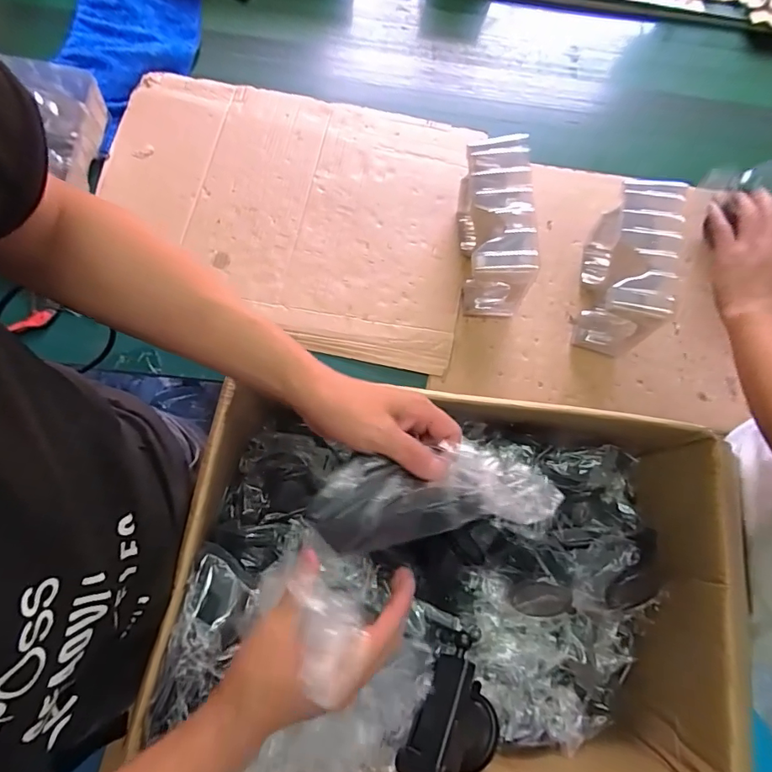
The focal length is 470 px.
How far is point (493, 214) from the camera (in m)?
0.557
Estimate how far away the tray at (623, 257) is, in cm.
58.5
